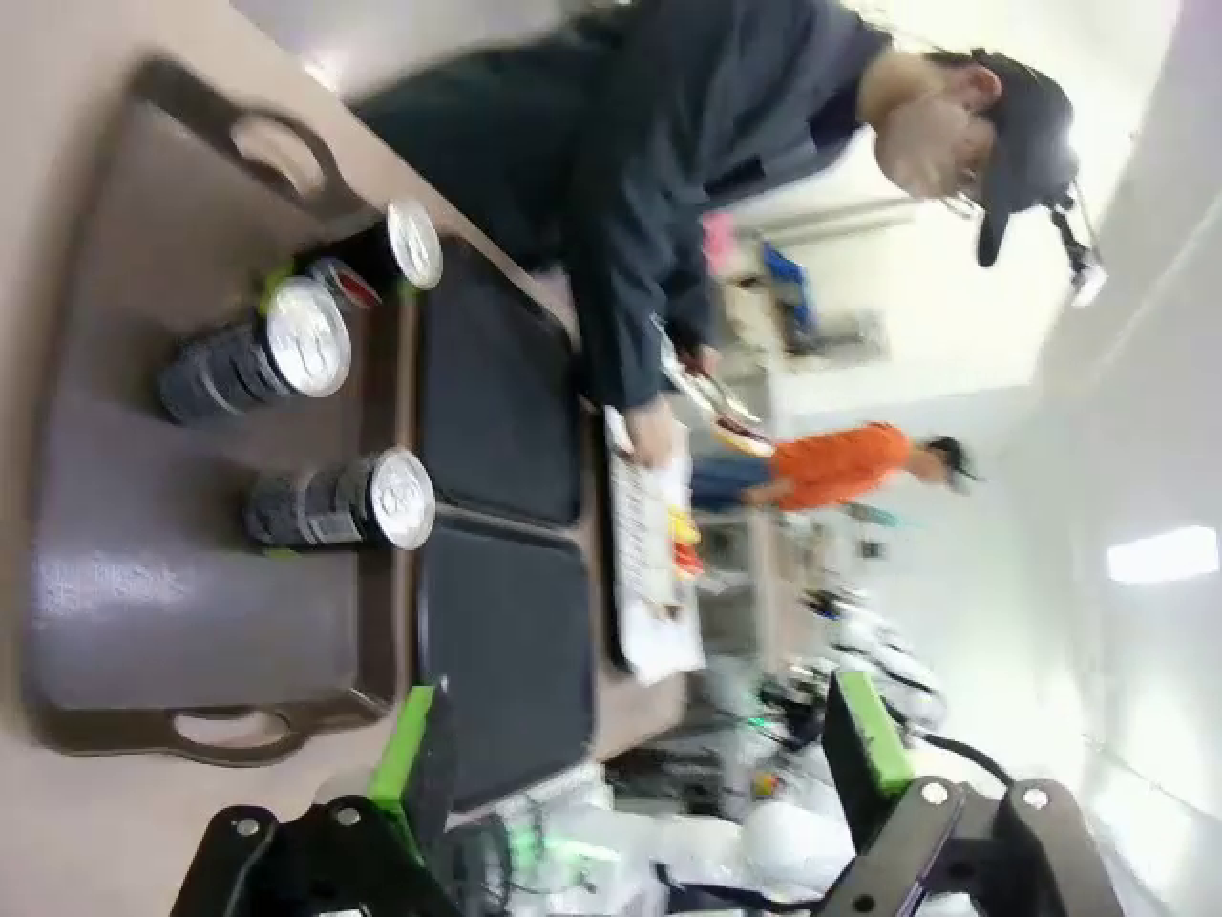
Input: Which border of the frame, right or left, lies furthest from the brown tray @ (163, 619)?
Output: right
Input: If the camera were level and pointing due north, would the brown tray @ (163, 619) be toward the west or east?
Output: west
